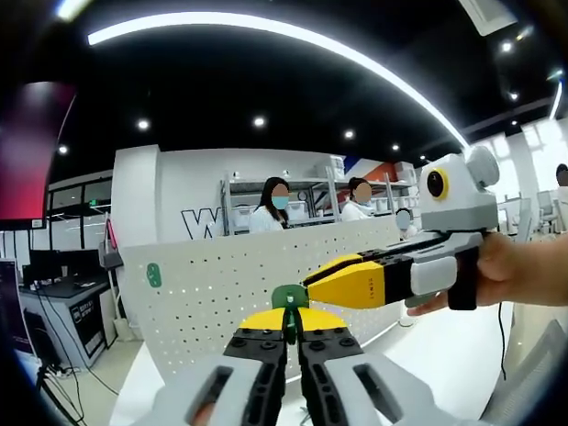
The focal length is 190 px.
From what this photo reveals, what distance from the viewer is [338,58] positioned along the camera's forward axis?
1.759 m

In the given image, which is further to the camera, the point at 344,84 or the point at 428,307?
the point at 344,84

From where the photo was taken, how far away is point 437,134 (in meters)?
3.289

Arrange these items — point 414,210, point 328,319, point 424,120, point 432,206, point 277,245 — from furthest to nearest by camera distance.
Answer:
1. point 414,210
2. point 424,120
3. point 277,245
4. point 432,206
5. point 328,319

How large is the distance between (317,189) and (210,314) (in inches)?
122.69

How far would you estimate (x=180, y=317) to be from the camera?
28.4cm

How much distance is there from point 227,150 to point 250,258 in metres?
2.892

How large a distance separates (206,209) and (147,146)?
1.314 meters

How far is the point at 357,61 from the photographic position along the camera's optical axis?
1.336 metres

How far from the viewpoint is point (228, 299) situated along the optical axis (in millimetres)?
325

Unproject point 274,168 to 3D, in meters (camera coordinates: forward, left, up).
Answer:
(3.174, 0.154, 0.741)

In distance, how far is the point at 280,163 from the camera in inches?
127.38

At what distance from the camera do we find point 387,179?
3.367 meters

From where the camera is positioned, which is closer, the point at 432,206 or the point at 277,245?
the point at 432,206

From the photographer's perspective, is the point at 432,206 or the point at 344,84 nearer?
the point at 432,206

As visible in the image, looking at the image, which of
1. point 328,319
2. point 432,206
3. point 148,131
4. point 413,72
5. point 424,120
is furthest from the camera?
point 424,120

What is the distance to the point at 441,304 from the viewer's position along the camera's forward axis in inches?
5.04

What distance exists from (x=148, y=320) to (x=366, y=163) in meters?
4.662

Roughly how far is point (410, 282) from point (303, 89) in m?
2.837

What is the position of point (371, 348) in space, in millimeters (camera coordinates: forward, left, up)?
(405, -243, -378)

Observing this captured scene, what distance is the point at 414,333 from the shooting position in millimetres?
396

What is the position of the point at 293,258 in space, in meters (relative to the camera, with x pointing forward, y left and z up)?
(0.388, -0.019, -0.092)

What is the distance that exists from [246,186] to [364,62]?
206.0 cm
